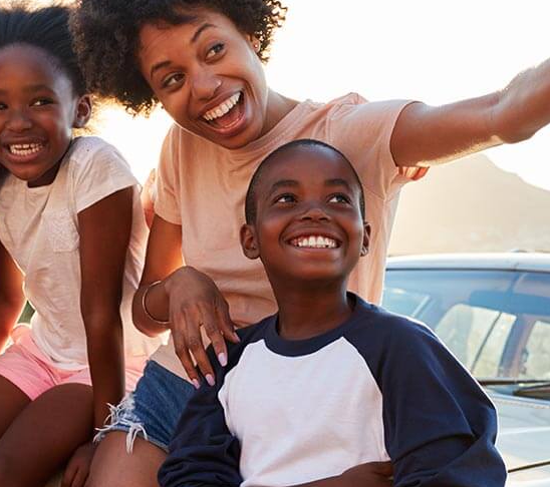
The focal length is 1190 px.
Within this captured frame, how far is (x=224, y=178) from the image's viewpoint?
2848mm

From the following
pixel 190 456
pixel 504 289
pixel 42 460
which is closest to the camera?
pixel 190 456

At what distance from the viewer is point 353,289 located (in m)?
2.67

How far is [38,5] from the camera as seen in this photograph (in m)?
3.42

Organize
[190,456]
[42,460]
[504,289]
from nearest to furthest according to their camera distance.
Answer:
1. [190,456]
2. [42,460]
3. [504,289]

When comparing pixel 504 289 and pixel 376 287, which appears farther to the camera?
pixel 504 289

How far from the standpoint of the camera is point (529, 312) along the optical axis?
4.11 metres

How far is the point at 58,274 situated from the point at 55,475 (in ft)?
1.95

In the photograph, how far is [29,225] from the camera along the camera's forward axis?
3.25 metres

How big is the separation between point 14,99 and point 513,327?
75.6 inches

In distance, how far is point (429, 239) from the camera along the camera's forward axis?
2815cm

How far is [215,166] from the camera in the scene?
288 cm

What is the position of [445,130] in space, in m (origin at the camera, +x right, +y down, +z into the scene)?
(0.35, -0.23, 2.47)

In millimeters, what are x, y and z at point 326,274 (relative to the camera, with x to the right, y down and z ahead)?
(102, 60, 2360)

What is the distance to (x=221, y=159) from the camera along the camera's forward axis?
2.87 m

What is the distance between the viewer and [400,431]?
2.12 m

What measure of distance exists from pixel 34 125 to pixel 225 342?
3.23 ft

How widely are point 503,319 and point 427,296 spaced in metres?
0.32

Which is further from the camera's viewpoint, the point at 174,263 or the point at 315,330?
the point at 174,263

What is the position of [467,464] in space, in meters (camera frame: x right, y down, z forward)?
(0.33, 0.38, 2.08)

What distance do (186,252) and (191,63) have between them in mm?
457

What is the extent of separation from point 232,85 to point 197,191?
31 cm

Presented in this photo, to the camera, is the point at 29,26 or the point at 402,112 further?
the point at 29,26
